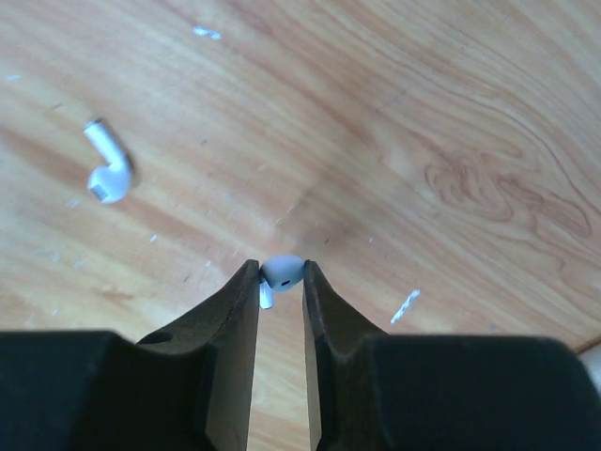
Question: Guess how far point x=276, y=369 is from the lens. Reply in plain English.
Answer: Roughly 230 millimetres.

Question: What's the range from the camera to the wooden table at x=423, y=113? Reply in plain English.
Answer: 138 millimetres from the camera.

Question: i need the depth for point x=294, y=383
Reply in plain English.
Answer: Close to 237 millimetres.

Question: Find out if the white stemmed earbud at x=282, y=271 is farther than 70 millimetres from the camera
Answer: Yes.

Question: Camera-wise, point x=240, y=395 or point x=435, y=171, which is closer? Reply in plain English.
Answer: Point x=240, y=395 is closer to the camera.

